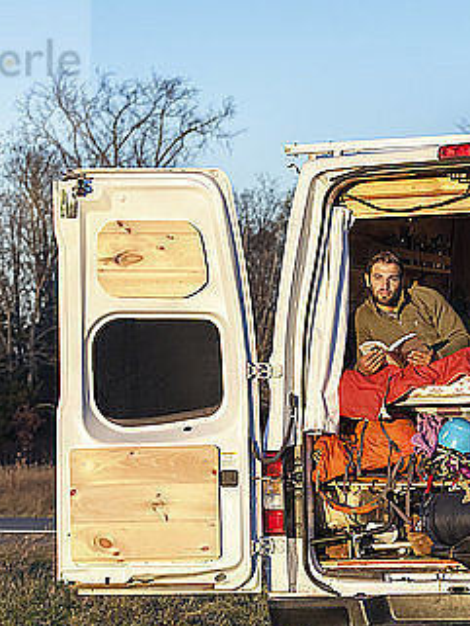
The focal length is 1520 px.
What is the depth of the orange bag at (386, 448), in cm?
780.9
